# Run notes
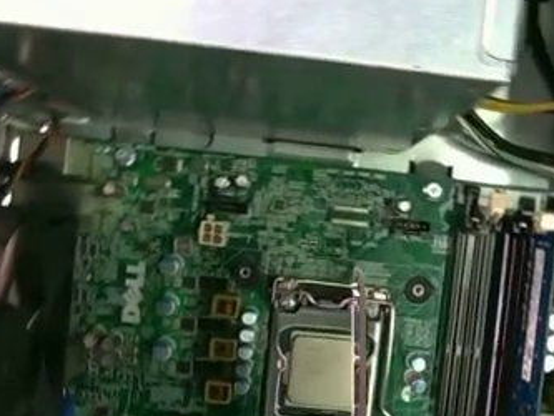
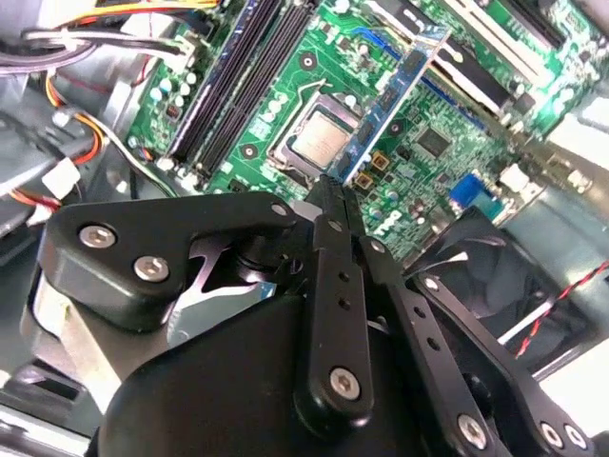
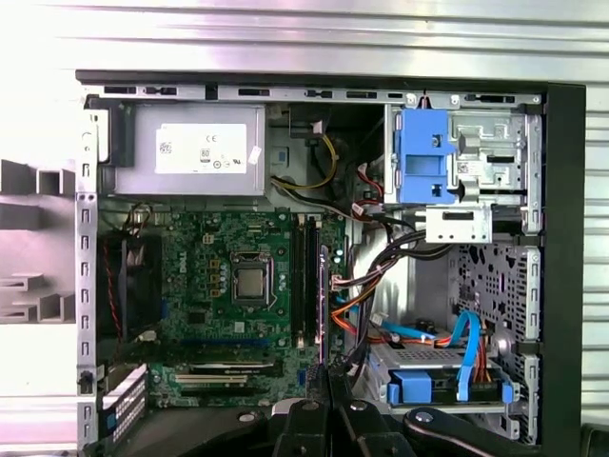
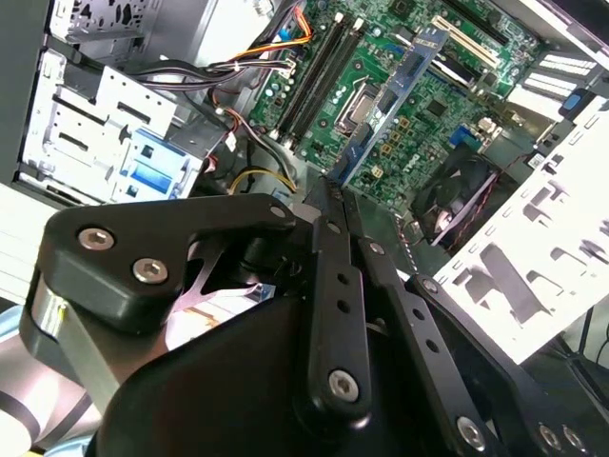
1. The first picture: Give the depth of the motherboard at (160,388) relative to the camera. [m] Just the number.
0.283
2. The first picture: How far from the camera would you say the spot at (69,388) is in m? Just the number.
0.282
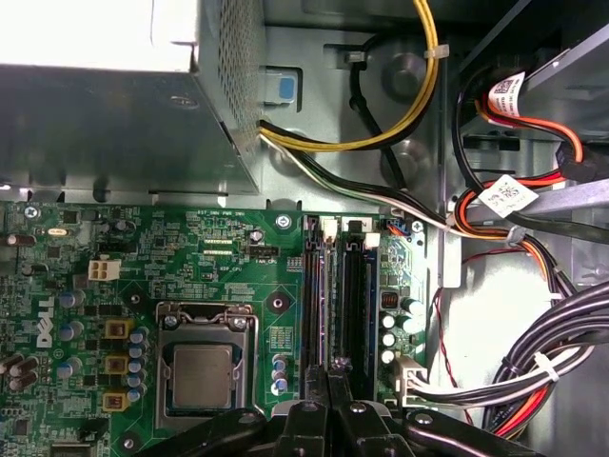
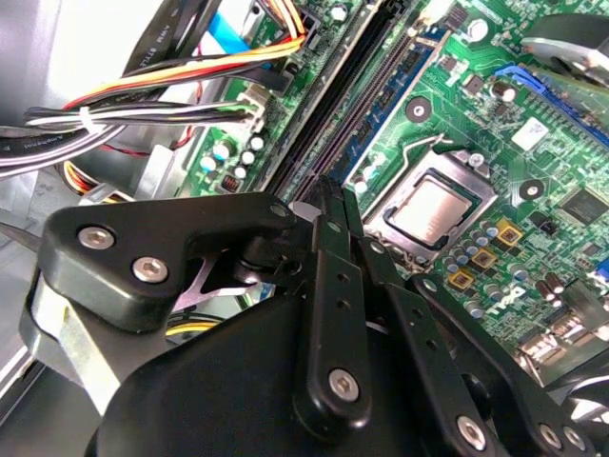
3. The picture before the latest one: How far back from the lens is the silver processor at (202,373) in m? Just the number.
0.193
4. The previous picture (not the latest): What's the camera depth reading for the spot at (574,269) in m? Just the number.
0.165
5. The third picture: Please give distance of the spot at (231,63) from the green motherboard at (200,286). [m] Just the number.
0.269
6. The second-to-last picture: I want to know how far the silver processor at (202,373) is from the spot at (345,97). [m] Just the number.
0.171
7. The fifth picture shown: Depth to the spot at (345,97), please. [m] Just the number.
0.218
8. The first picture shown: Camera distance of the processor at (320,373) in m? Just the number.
0.275
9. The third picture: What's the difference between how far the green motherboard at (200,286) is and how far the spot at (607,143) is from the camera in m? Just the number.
0.135
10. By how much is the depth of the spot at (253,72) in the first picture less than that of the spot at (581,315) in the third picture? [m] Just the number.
0.166
